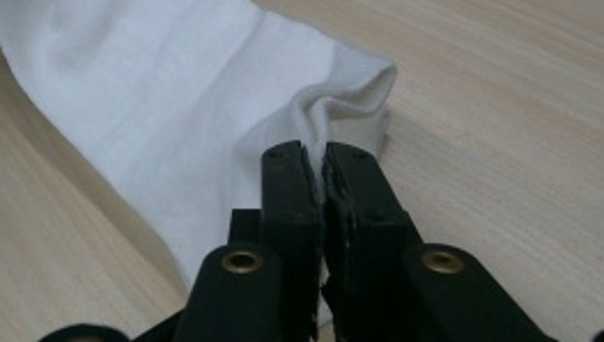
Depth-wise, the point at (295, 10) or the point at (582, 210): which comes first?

The point at (582, 210).

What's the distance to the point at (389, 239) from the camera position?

7.5 centimeters.

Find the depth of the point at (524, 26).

19.7 centimeters.

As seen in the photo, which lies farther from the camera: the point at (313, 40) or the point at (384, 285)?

The point at (313, 40).

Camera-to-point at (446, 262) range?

7.2 centimeters.

